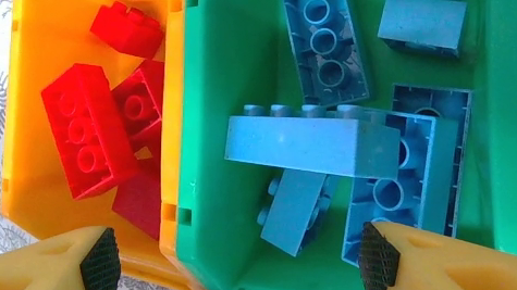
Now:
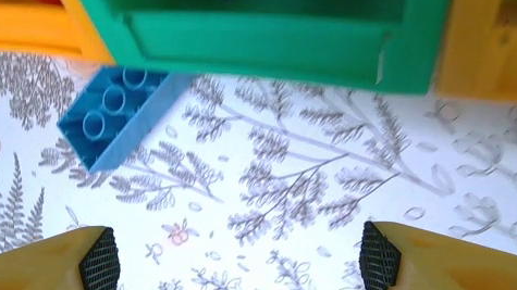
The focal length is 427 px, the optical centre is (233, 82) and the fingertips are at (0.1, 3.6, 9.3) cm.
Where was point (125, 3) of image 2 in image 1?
[236, 276]
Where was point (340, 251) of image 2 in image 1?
out of view
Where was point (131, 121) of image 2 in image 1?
out of view
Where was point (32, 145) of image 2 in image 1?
out of view
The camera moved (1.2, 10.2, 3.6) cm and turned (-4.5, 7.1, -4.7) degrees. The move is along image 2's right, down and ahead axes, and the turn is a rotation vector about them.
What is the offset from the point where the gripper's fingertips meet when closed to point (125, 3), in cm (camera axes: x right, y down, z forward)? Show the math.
In image 1: (236, 276)
Lens distortion: small
Without the rotation = (236, 276) rotated by (4.5, -7.1, 4.7) degrees = (169, 236)
Disparity in y = 236 - 3 = 233 px
Pixels from centre = 236 - 82 = 154 px
Depth = (focal length · move down - pixels from centre · move ahead) / disparity = (427 · 10.2 - 154 · 3.6) / 233 = (4355.4 - 554.4) / 233 = 3801 / 233 = 16.3 cm
Right of the camera = (x - centre x) · depth / focal length = (125 - 233) · 16.3 / 427 = -4.1 cm
Down from the camera = (y - centre y) · depth / focal length = (3 - 82) · 16.3 / 427 = -3.0 cm
From the fingertips = (right, down, depth) - fingertips = (-4.1, -3.0, 16.3) - (0.1, 3.6, 9.3) = (-4.2, -6.6, 7.0) cm
Would closing now pinch that exact spot? no
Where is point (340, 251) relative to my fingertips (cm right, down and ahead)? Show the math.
In image 1: out of view, so can't triangulate
Estimated depth ≈ 17.3 cm
Right of the camera = (x - centre x) · depth / focal length = (340 - 233) · 17.3 / 427 = 4.3 cm
Down from the camera = (y - centre y) · depth / focal length = (251 - 82) · 17.3 / 427 = 6.8 cm
From the fingertips = (right, down, depth) - fingertips = (4.3, 6.8, 17.3) - (0.1, 3.6, 9.3) = (4.2, 3.2, 8.0) cm
Would closing now pinch that exact spot? no
